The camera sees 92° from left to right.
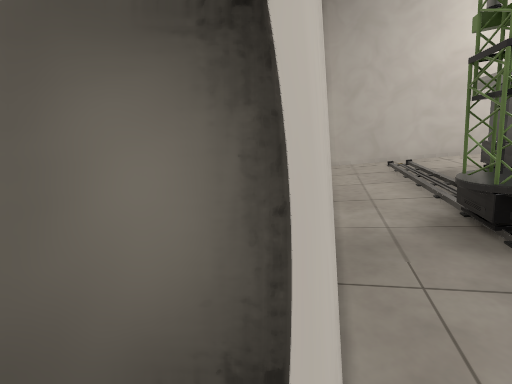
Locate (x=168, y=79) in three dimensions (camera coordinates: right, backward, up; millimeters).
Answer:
(-31, -87, 40)

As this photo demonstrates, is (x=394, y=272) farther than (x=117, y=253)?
Yes

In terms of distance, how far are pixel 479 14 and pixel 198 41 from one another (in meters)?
1.799

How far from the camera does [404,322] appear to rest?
76.5 cm

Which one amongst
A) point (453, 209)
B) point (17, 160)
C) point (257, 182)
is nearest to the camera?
point (17, 160)

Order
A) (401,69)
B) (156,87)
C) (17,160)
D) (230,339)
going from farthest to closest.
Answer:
(401,69), (230,339), (156,87), (17,160)

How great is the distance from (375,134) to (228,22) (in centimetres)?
414.2

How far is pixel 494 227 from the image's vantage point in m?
1.193

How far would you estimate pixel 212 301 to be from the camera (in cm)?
10.9

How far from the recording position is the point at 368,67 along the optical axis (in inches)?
141.31

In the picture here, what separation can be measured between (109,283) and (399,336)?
2.925 ft

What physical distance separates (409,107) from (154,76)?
14.161 feet

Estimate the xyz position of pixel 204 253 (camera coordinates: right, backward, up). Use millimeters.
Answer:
(-22, -105, -26)

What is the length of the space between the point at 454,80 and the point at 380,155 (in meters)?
1.307

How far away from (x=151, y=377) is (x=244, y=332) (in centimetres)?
8.0

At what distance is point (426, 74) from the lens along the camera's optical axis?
3421 mm

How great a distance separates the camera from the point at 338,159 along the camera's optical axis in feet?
13.152

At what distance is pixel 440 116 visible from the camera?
3.492 m

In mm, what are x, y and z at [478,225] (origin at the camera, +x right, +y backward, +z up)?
(1207, -1340, -182)

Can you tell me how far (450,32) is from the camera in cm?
324.3

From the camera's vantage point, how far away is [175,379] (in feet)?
0.269

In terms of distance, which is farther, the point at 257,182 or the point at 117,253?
the point at 257,182

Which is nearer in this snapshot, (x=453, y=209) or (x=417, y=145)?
(x=453, y=209)
